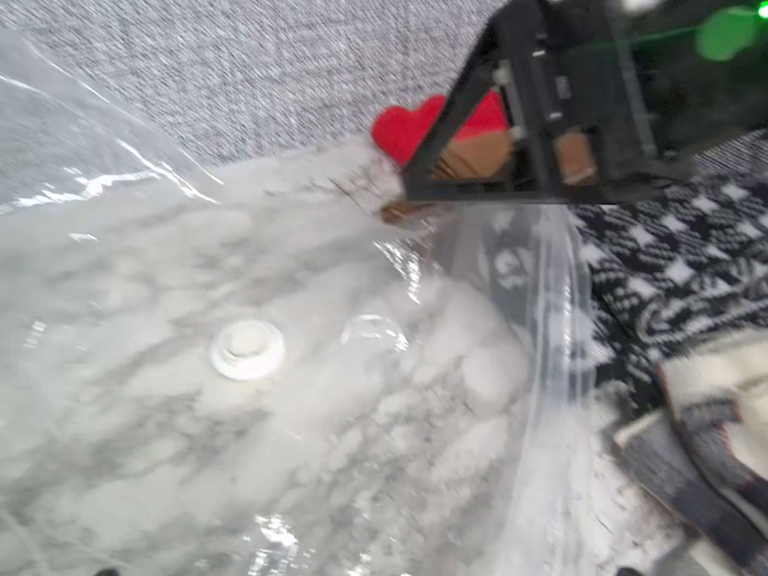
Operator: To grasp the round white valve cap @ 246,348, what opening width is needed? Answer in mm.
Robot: ~54 mm.
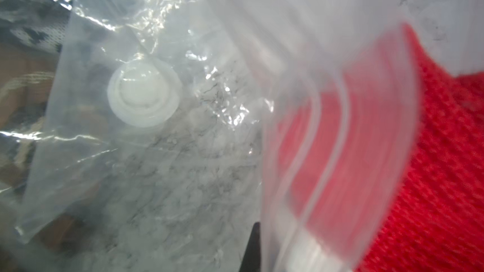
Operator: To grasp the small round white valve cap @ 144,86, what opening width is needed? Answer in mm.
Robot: ~69 mm.
